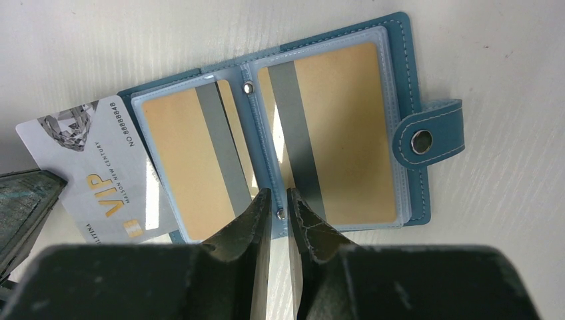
Which is more close to camera, the surface at (250,296) or the surface at (542,25)? Answer: Should be the surface at (250,296).
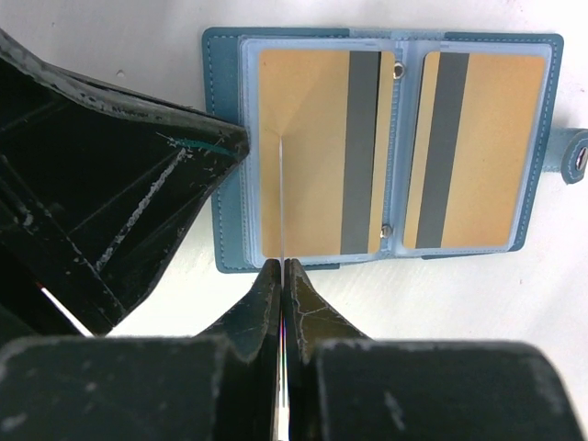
Which is more close to camera, the surface at (575,113) or the surface at (265,110)? Answer: Should be the surface at (265,110).
